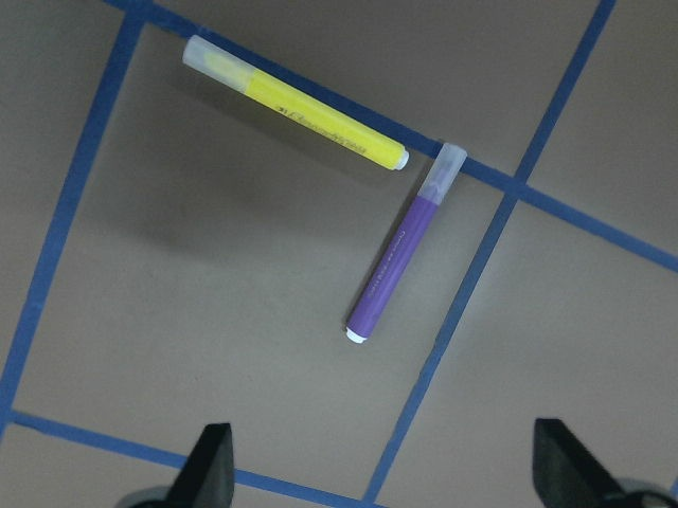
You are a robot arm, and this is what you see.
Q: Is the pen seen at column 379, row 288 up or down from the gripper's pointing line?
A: Up
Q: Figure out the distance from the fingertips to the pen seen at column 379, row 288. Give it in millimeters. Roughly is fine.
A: Roughly 126mm
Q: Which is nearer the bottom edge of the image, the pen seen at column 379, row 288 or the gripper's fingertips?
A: The gripper's fingertips
